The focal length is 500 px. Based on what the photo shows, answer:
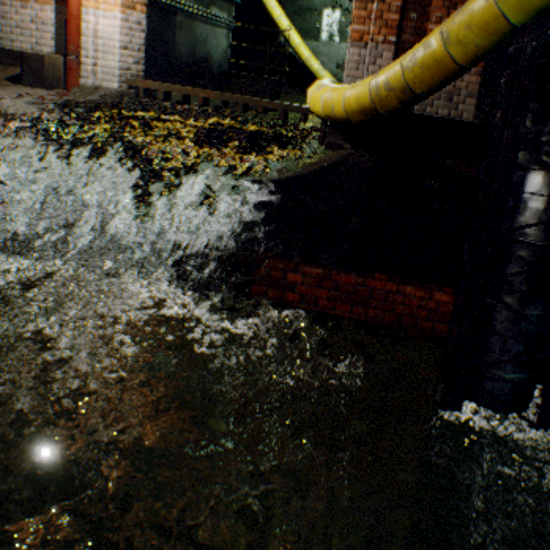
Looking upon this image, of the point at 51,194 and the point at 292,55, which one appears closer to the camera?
the point at 51,194

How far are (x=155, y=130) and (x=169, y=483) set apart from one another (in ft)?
14.6

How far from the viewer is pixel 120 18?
6.98 m

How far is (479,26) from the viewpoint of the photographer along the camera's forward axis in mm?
3119

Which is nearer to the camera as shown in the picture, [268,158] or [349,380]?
[349,380]

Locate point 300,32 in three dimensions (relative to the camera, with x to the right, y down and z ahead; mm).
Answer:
(815, -7866, 15571)

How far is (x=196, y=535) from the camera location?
6346 mm

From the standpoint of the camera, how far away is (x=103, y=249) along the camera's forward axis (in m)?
5.70

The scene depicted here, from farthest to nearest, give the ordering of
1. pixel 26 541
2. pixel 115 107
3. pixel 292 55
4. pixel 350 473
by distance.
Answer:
pixel 292 55, pixel 115 107, pixel 26 541, pixel 350 473

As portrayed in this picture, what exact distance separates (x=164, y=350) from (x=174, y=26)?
6.61m

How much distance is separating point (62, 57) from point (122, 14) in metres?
0.98

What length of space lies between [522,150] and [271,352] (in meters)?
3.22

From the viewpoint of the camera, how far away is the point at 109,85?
24.1 feet

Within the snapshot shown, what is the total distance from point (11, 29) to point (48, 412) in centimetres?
521

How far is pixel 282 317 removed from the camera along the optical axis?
5089 mm

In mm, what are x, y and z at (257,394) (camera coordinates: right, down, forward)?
(-126, 1189, 5473)

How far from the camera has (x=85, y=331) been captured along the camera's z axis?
20.1ft

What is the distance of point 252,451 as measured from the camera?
5.73 meters

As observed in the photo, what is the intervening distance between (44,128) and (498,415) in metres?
5.44

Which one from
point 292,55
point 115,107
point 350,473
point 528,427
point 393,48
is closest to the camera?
point 528,427

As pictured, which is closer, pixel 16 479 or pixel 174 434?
pixel 174 434

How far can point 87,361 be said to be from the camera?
625 cm

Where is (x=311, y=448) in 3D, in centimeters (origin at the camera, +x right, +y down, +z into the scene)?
(42, 175, 550)
